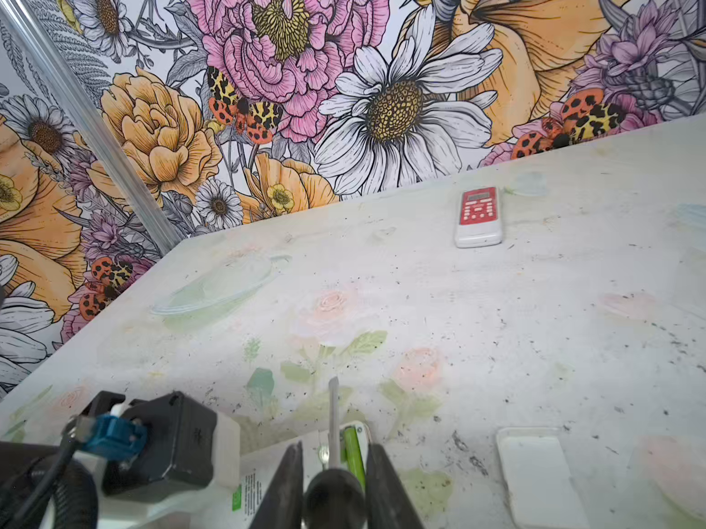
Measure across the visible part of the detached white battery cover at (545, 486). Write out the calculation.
Physical size ≈ 3.9 cm
Opposite edges: (509, 501), (571, 476)
Size in the image = √((571 - 509)² + (501 - 476)²) = 67 px
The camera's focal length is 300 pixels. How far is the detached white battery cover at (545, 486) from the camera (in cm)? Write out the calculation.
Depth = focal length × physical size / size in the image = 300 × 3.9 / 67 = 17.5 cm
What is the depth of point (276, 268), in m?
0.51
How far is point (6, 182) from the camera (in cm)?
54.7
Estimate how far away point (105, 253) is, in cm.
68.8
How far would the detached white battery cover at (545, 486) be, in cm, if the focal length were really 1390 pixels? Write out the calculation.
Depth = focal length × physical size / size in the image = 1390 × 3.9 / 67 = 80.9 cm
